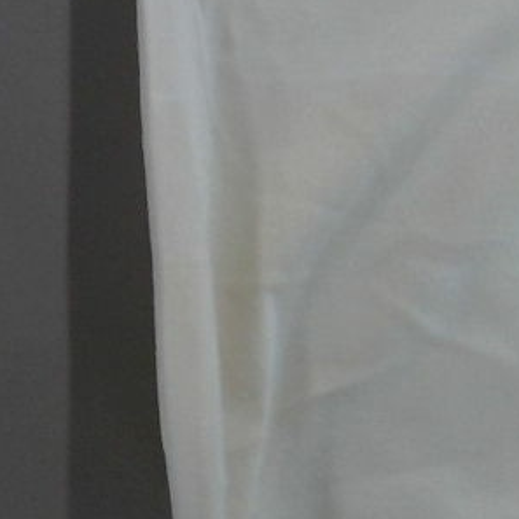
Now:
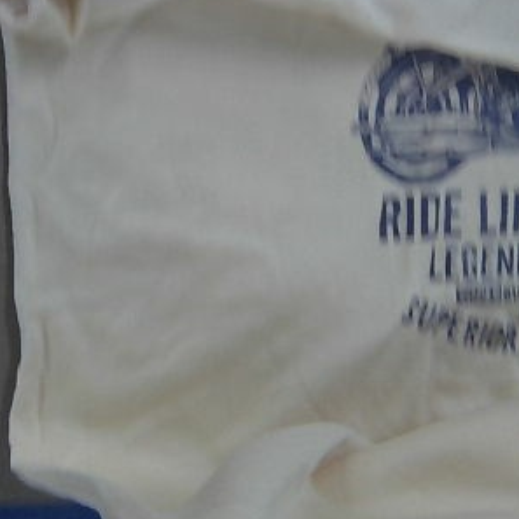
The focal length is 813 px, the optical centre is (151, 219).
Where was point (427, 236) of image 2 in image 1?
out of view
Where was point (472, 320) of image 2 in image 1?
out of view
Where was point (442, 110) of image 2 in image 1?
out of view
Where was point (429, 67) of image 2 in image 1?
out of view
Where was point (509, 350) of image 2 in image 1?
out of view
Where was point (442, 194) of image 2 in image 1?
out of view
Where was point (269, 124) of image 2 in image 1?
out of view
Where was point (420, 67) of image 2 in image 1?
out of view
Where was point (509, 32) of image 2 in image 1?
out of view
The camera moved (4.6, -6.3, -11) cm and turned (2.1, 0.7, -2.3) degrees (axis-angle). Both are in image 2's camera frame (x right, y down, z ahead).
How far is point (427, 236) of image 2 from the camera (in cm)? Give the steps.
In image 1: out of view, so can't triangulate
Depth by eye ≈ 31.4 cm
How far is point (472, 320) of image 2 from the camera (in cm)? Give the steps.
In image 1: out of view, so can't triangulate
Depth by eye ≈ 31.6 cm
